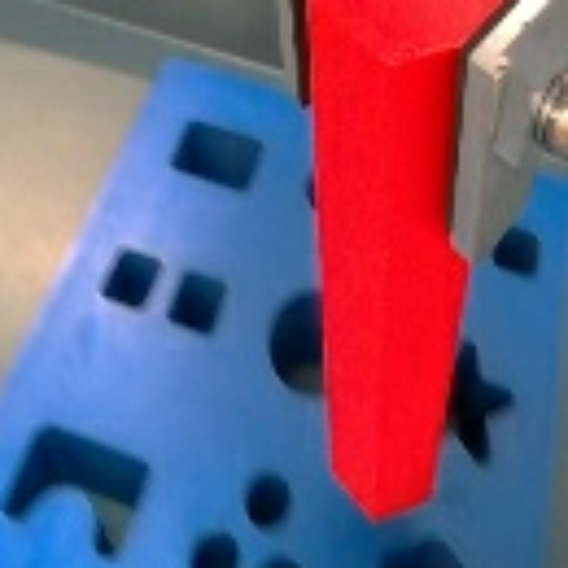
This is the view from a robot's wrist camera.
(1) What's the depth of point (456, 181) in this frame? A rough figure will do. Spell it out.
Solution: twelve centimetres
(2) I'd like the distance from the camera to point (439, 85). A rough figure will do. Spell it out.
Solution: twelve centimetres
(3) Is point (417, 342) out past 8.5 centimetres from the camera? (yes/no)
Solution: yes
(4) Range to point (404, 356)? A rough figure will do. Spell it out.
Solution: sixteen centimetres
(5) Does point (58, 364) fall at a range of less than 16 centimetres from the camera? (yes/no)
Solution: no
